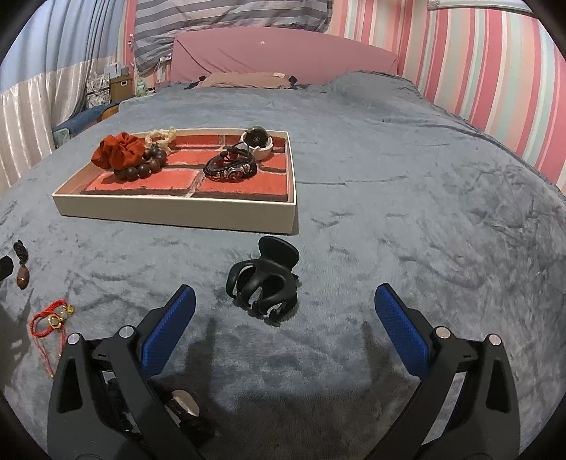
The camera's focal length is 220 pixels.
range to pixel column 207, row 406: 91 millimeters
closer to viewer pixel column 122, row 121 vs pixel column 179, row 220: pixel column 179, row 220
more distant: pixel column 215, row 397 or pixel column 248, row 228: pixel column 248, row 228
